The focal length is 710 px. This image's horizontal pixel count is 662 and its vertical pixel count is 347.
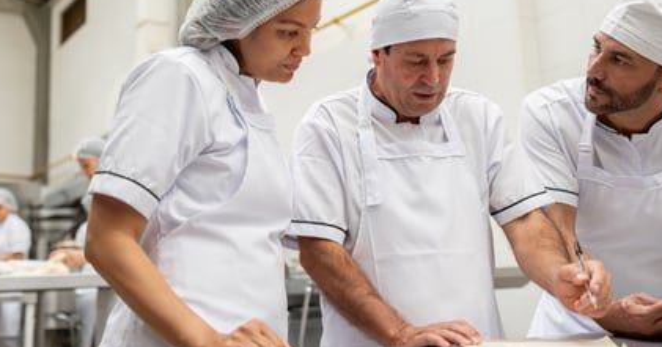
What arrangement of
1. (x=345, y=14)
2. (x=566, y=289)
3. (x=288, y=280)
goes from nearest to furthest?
(x=566, y=289) < (x=288, y=280) < (x=345, y=14)

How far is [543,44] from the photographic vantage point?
3.04m

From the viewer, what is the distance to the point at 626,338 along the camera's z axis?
4.20 ft

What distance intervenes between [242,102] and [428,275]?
1.63ft

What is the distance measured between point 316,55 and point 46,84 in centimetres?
554

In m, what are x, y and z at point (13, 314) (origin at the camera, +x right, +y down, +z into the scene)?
(-2.07, 0.92, 4.53)

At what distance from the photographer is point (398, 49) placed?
4.56 feet

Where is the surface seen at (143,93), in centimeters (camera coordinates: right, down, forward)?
(-25, -11, 94)

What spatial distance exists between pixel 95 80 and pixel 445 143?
6.37 meters

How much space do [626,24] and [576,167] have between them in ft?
1.05

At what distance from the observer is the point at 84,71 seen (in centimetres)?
743

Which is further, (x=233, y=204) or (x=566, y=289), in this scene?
(x=566, y=289)

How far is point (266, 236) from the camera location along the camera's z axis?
102cm

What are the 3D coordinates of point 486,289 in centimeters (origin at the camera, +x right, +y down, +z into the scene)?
(29, 22, 135)

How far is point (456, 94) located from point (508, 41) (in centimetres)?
165

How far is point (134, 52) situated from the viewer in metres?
6.11

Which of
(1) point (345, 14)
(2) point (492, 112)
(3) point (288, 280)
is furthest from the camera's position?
(1) point (345, 14)

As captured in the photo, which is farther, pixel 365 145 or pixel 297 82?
pixel 297 82

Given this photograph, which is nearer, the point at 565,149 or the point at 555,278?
the point at 555,278

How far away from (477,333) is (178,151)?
568 millimetres

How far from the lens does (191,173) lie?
99 centimetres

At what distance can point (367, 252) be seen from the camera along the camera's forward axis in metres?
1.35

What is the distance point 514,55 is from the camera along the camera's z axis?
301cm
